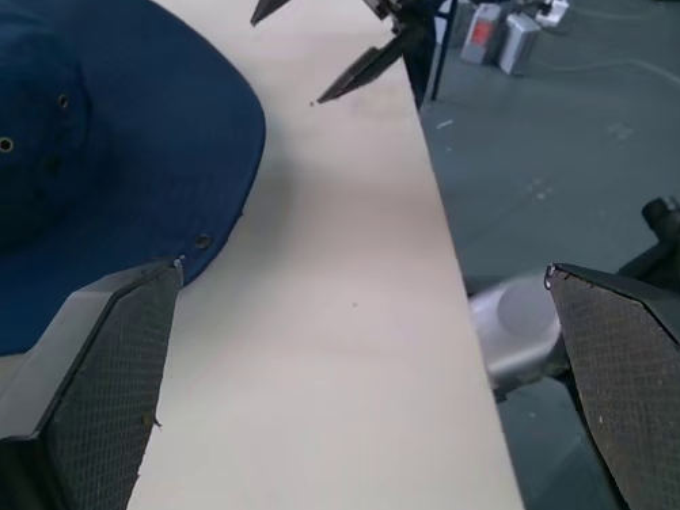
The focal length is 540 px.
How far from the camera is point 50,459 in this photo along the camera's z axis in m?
0.057

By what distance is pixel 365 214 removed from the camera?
0.360m

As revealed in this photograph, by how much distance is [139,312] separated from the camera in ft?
0.262

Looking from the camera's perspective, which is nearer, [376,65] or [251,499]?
[251,499]

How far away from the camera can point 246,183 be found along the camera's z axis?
1.085ft

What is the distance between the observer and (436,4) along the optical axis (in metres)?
0.351

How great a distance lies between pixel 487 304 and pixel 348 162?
0.221 meters

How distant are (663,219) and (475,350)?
1.736 ft

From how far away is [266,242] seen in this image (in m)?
0.330

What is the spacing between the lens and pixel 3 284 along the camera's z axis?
274 millimetres

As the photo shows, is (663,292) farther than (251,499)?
No

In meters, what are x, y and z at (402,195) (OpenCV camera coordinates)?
(0.043, -0.041, 0.377)

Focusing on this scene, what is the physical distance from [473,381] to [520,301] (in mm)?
229

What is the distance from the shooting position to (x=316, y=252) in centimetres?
33.2

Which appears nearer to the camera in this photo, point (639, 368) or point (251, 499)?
point (639, 368)

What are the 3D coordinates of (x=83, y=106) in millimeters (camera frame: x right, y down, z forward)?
(-156, -91, 314)

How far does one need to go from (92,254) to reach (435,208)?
222 mm

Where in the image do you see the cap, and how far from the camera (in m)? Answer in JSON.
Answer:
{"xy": [18, 143], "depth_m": 0.269}
